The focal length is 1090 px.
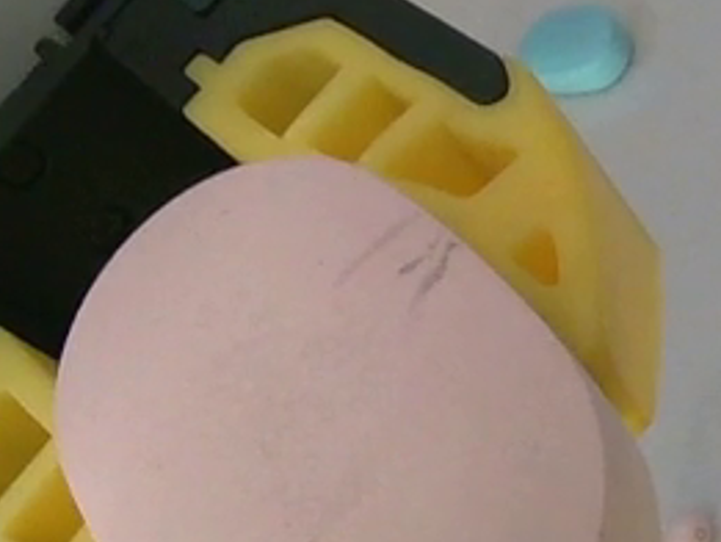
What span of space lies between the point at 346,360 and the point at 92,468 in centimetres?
2.8

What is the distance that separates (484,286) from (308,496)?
0.073 ft

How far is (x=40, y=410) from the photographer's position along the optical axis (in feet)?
0.40

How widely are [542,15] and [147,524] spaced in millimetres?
535

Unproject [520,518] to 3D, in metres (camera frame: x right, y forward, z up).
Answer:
(0.012, 0.080, -0.019)

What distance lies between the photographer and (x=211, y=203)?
106mm

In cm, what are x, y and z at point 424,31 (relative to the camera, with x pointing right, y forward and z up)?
(0.7, 11.9, 2.6)

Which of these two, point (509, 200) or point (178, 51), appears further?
point (178, 51)

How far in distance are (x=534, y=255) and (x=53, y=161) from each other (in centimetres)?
7.2

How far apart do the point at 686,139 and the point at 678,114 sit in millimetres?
16

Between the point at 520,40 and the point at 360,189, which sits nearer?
the point at 360,189

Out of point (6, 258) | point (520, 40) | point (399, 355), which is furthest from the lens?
point (520, 40)

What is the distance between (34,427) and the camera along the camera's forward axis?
4.91 inches

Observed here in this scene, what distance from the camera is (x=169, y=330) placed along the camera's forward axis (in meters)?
0.10

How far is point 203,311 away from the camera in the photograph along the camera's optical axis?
0.10 m

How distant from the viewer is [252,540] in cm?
8.9

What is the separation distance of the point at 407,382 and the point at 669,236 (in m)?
0.41

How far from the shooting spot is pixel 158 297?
0.10 meters

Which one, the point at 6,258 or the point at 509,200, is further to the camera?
the point at 6,258

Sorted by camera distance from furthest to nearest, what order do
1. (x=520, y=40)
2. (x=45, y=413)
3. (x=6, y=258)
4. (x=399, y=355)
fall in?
(x=520, y=40), (x=6, y=258), (x=45, y=413), (x=399, y=355)

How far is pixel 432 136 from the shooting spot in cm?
11.5

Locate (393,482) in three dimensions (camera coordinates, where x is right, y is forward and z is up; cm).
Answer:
(0.3, 8.5, -1.7)

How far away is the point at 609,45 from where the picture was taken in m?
0.52
